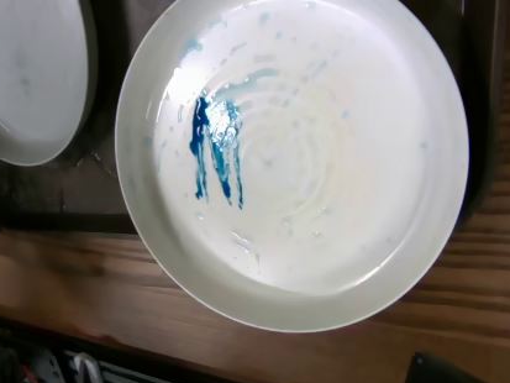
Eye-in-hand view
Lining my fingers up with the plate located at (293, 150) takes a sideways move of 4.1 cm right.
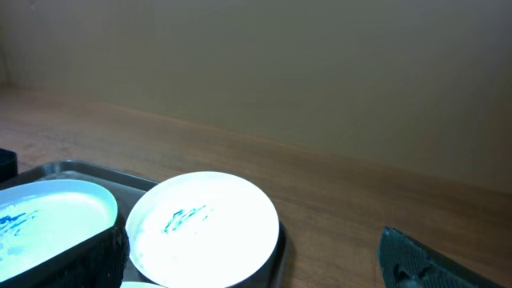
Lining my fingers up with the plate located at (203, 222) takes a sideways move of 6.6 cm left.
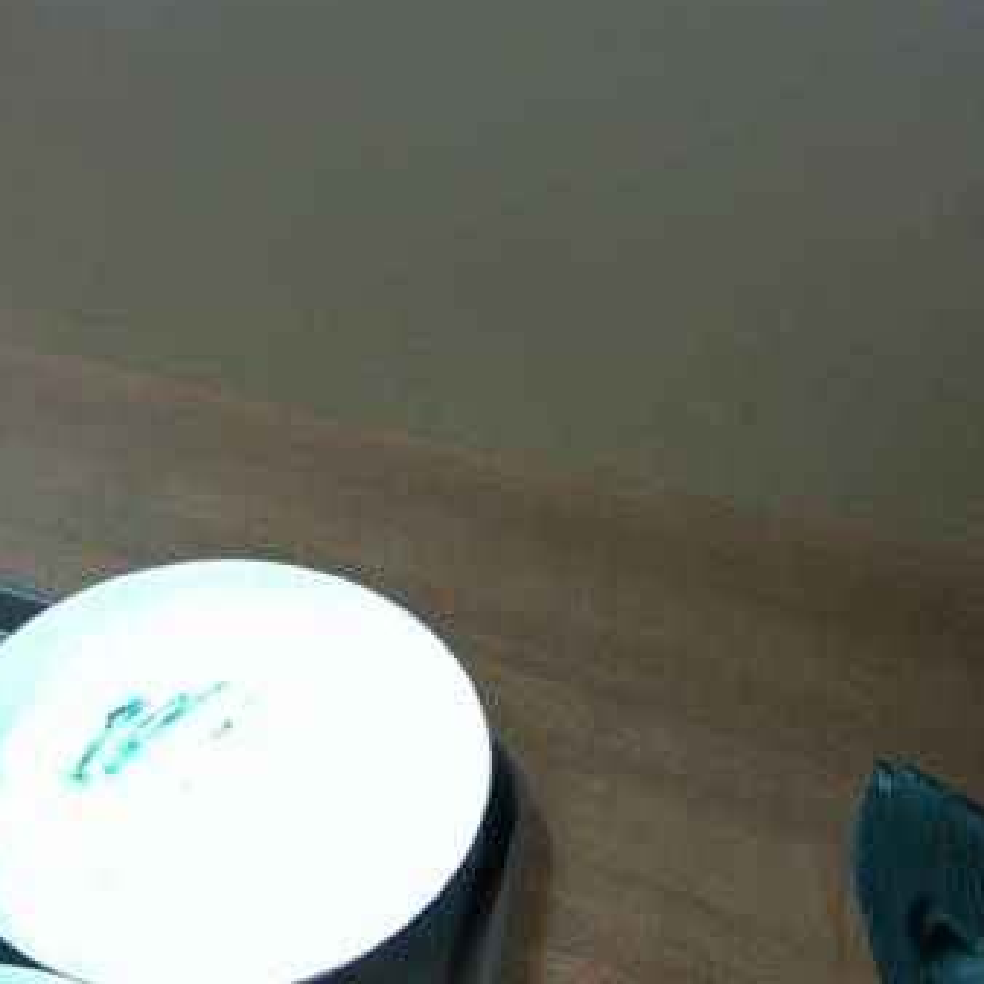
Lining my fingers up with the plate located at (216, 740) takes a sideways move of 6.7 cm left.
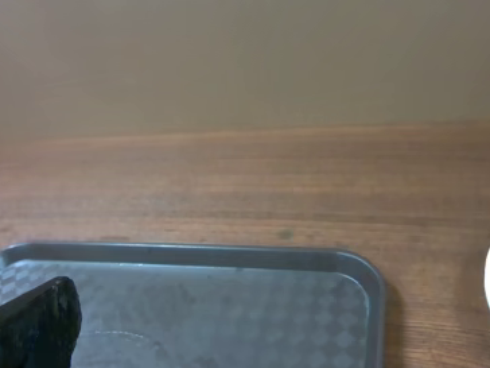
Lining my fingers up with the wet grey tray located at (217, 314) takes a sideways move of 5.8 cm left.
